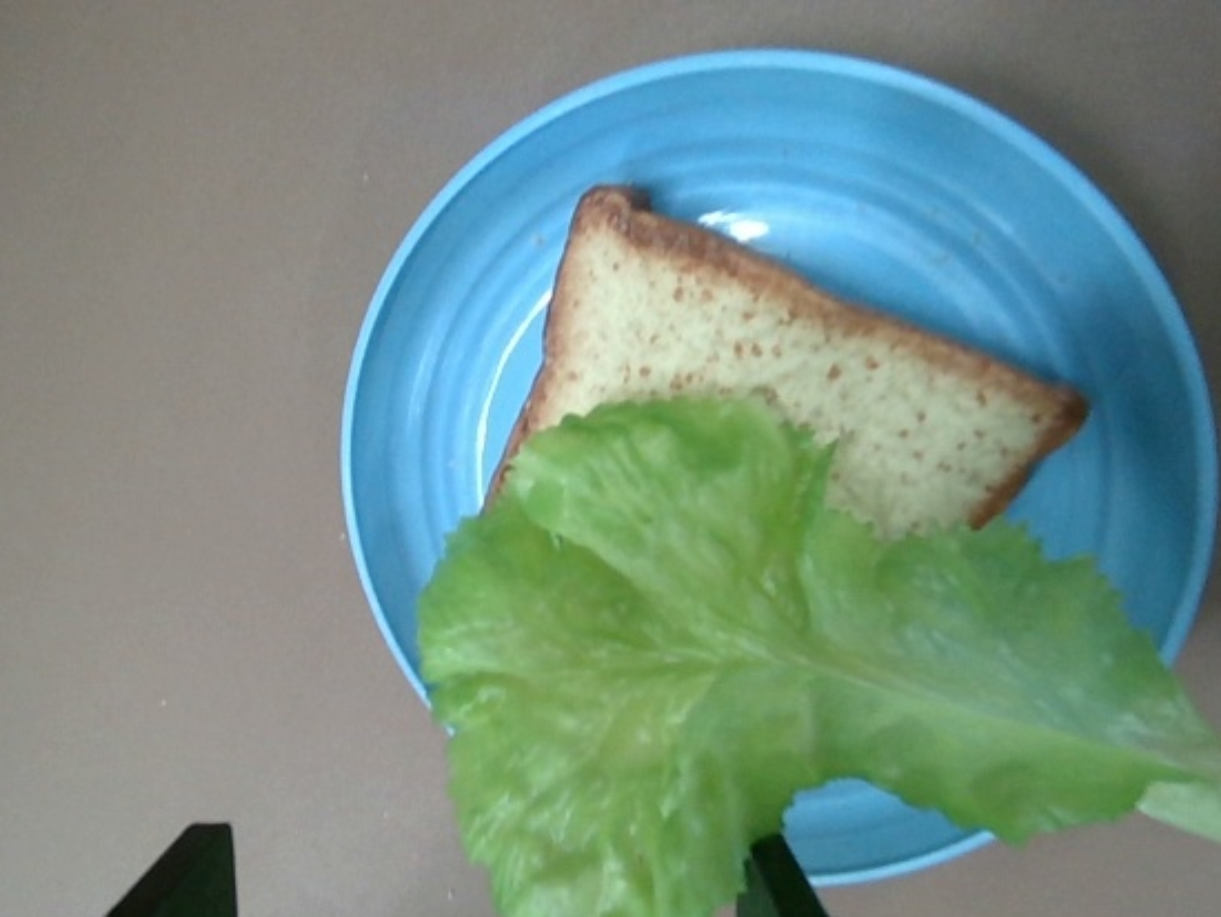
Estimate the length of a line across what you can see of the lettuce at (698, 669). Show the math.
Actual size: about 11.2 cm
Opposite edges: (441, 719), (1113, 590)
Size in the image = sqrt((1113 - 441)^2 + (719 - 590)^2) = 684 px
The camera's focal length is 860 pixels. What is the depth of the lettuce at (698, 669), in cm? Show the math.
Distance = focal length * actual size / size in the image = 860 * 11.2 / 684 = 14.1 cm
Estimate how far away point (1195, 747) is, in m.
0.13
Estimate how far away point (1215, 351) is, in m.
0.18
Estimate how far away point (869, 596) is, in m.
0.14
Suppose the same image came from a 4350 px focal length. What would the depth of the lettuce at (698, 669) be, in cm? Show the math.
Distance = focal length * actual size / size in the image = 4350 * 11.2 / 684 = 71.2 cm
